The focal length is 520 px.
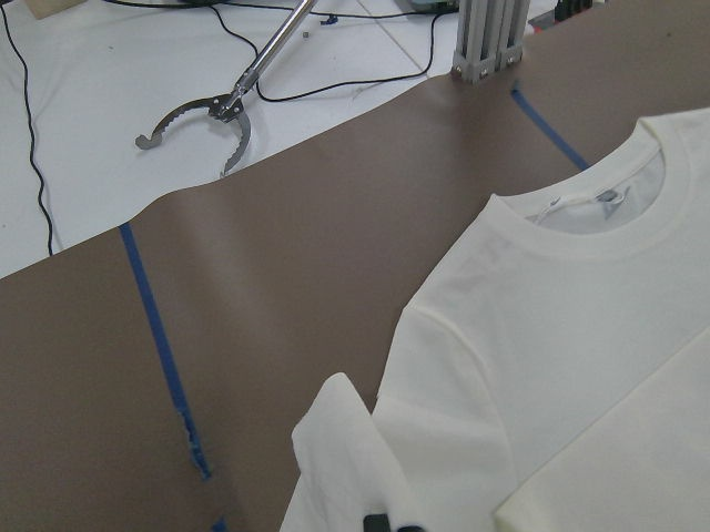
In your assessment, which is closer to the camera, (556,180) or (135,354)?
(135,354)

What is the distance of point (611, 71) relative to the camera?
0.540 m

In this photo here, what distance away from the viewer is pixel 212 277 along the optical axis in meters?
0.456

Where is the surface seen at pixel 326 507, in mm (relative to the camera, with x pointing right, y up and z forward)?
(-11, -94, 203)

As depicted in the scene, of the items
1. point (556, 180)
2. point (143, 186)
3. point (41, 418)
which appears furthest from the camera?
point (143, 186)

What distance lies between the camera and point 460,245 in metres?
0.451

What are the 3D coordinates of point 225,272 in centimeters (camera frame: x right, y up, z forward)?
(-11.5, -0.3, 45.8)

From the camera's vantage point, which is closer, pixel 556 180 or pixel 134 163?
pixel 556 180

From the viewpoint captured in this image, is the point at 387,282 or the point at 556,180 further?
the point at 556,180

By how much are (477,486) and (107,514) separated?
26.2 centimetres

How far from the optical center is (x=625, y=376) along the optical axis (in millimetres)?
382

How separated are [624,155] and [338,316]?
30.9 cm

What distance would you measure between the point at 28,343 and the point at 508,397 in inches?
15.68

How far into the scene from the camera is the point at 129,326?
439 millimetres

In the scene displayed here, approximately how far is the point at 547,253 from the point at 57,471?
42.3 centimetres

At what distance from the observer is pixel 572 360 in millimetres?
391

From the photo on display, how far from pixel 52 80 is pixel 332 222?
0.578m

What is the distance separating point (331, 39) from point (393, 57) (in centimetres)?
10.3

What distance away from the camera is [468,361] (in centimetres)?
39.8

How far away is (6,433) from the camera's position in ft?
1.317

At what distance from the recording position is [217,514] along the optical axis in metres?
0.360

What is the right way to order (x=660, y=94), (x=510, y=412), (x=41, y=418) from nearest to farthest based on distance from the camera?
(x=510, y=412)
(x=41, y=418)
(x=660, y=94)

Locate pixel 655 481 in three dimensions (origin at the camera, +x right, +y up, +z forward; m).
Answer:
(0.200, -0.142, 0.344)
